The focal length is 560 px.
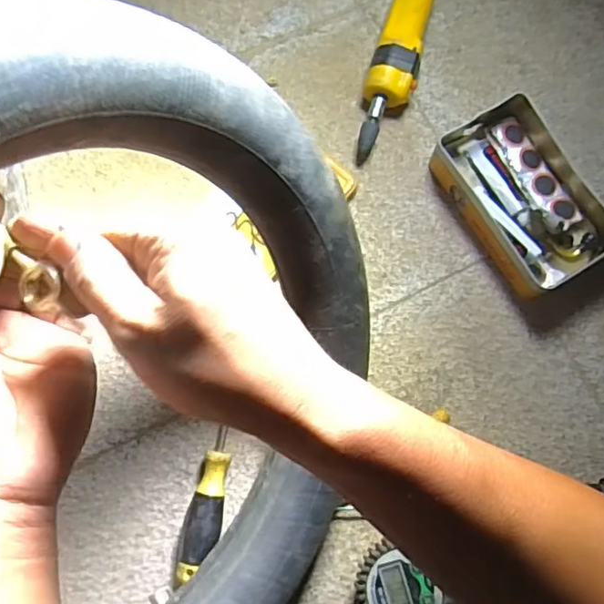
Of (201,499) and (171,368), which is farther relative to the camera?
(201,499)

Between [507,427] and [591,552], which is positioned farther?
[507,427]

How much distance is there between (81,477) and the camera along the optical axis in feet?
1.653

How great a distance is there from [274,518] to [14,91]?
32.9 cm

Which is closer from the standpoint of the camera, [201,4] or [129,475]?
[129,475]

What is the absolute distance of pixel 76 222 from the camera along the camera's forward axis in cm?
53.2

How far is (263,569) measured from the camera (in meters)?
0.410

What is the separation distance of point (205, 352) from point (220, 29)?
489 mm

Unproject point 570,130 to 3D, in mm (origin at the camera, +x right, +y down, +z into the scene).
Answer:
(270, -172, 551)

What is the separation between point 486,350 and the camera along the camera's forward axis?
0.515 meters

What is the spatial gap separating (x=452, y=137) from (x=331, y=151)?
0.387 feet

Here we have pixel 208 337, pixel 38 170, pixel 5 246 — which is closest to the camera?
pixel 208 337

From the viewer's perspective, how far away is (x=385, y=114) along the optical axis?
1.848 feet

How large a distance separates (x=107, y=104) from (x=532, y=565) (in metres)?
0.261

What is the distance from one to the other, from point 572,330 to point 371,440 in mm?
383

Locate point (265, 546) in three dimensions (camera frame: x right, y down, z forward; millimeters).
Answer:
(-26, 178, 416)

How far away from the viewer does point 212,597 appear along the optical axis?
0.395 m

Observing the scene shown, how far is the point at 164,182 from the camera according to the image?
55.0 centimetres

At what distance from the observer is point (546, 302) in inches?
20.18

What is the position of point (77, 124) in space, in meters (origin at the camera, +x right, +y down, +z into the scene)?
(-0.097, -0.077, 0.246)

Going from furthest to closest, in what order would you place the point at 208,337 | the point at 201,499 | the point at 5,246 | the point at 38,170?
the point at 38,170, the point at 201,499, the point at 5,246, the point at 208,337

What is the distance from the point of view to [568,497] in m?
0.235

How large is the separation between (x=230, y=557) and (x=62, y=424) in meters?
0.224
